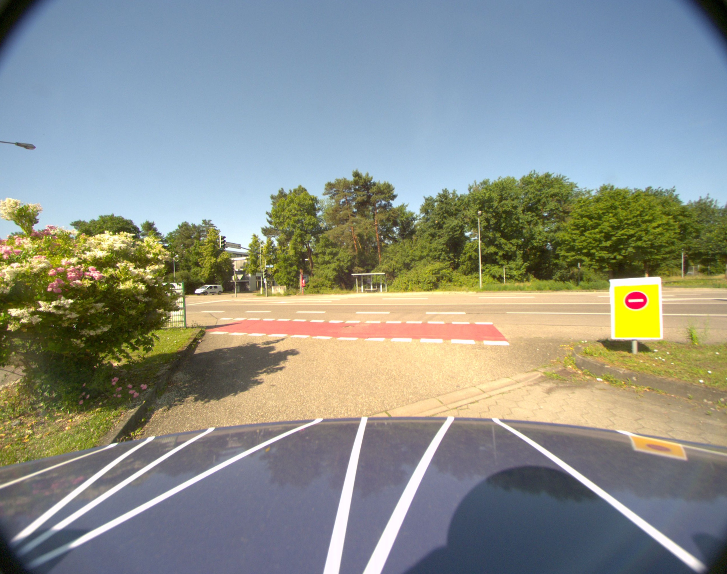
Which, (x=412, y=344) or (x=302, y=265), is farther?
(x=302, y=265)

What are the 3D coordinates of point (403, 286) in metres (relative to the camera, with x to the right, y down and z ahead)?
(4.68, -0.42, 31.06)

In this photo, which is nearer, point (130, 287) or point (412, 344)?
point (130, 287)

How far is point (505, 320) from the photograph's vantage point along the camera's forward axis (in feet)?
28.6

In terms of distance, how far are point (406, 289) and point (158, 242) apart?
179 ft

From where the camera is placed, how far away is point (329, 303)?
1635cm

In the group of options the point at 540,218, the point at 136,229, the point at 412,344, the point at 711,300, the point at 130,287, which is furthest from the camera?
the point at 136,229

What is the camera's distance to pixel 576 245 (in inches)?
976

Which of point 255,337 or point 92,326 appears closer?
point 92,326

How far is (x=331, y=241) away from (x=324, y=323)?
25.8 metres

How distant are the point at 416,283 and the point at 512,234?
1534cm

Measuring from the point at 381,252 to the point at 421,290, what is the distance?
1311 centimetres

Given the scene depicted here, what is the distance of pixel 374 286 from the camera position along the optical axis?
3411cm

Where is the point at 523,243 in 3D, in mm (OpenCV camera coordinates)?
(20425, -5892, 32848)

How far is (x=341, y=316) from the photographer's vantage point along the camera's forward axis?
35.8 feet

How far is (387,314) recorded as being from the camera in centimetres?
1093

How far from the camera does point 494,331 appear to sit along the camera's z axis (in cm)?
723

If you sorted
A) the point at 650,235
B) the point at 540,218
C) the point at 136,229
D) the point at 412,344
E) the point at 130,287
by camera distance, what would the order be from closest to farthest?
the point at 130,287, the point at 412,344, the point at 650,235, the point at 540,218, the point at 136,229

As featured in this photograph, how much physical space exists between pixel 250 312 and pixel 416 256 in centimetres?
2473

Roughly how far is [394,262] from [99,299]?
32.8 m

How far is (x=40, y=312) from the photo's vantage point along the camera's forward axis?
7.58ft

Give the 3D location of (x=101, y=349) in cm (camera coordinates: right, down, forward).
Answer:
(-310, 70, 300)

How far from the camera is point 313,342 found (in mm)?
6930
